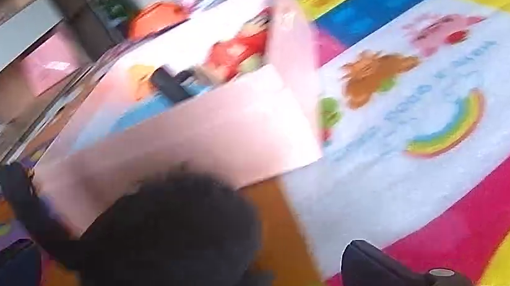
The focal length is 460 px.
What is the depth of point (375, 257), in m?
0.109
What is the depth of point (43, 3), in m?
2.613
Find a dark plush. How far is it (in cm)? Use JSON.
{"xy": [164, 258], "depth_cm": 19.2}
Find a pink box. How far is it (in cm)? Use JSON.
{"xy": [254, 127], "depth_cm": 25.6}
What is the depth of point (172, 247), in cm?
19.4
